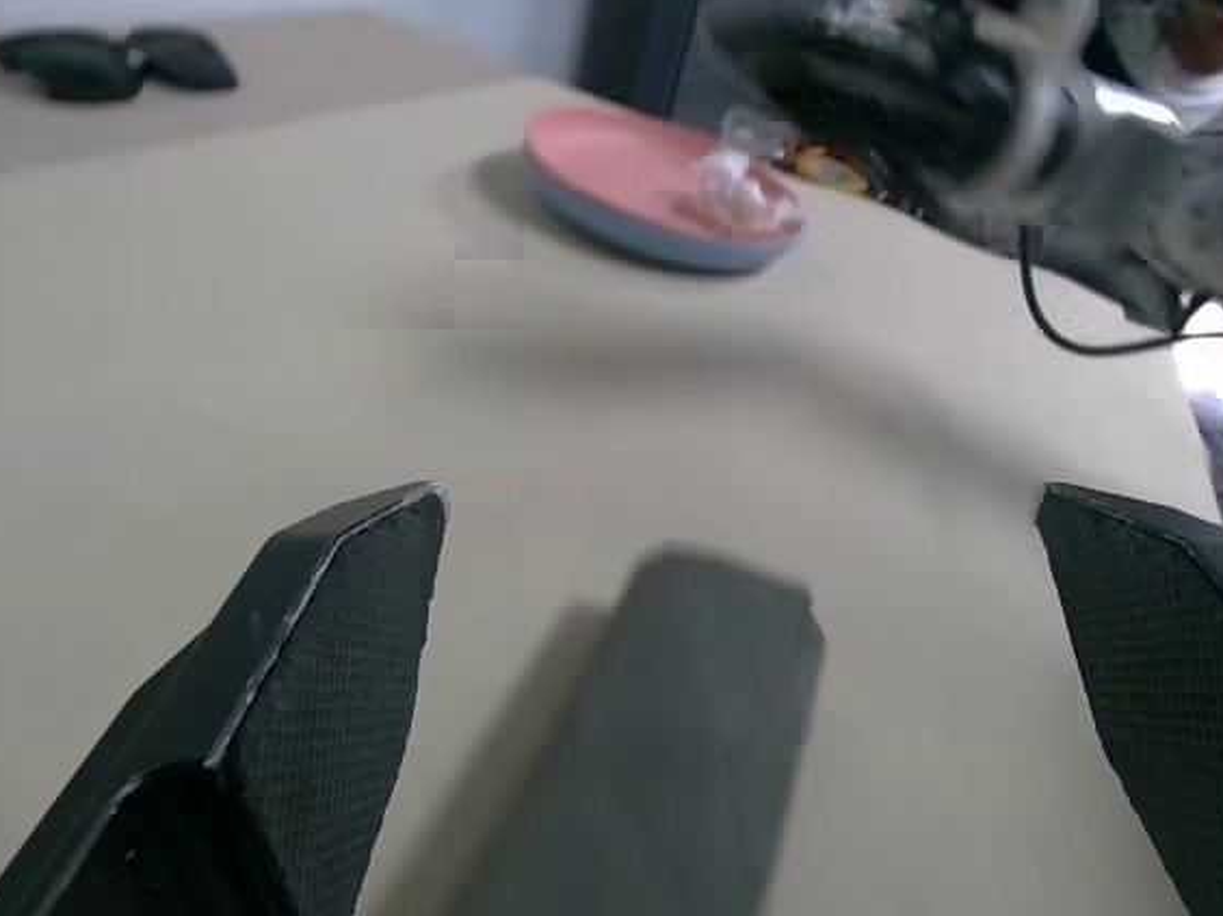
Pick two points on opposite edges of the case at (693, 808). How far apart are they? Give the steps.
Real size ≈ 5.5 cm
Edge pixels: (555, 734), (776, 853)
Size in pixels = sqrt((776 - 555)^2 + (853 - 734)^2) = 251 px
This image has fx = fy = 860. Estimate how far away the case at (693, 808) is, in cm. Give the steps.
Distance = focal length * real size / size in pixels = 860 * 5.5 / 251 = 18.8 cm
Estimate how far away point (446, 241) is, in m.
0.46
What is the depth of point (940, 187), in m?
0.32
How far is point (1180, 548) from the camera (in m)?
0.07
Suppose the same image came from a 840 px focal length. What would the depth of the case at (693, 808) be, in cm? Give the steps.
Distance = focal length * real size / size in pixels = 840 * 5.5 / 251 = 18.4 cm
